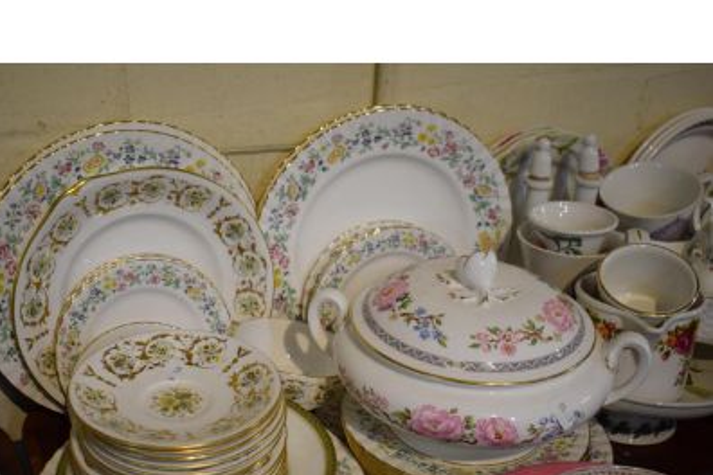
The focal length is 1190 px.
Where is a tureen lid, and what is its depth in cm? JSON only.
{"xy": [474, 322], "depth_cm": 102.2}
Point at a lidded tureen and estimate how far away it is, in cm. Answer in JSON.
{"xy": [474, 357], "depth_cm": 100.3}
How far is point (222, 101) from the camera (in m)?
1.169
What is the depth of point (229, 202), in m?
1.178
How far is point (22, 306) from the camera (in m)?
1.130
